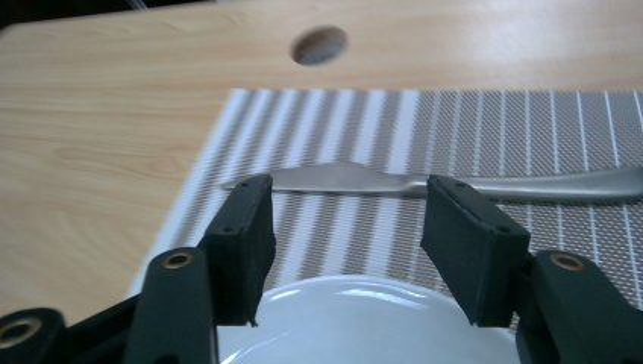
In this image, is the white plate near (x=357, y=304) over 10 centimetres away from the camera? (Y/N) Y
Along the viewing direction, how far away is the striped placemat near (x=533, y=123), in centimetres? ~18.6 centimetres
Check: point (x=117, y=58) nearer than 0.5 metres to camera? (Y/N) Y
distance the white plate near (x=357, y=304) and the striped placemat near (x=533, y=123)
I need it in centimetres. ~14.1 centimetres
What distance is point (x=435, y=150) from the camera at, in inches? ~7.6 inches
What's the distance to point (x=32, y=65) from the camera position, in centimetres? ~41.6 centimetres
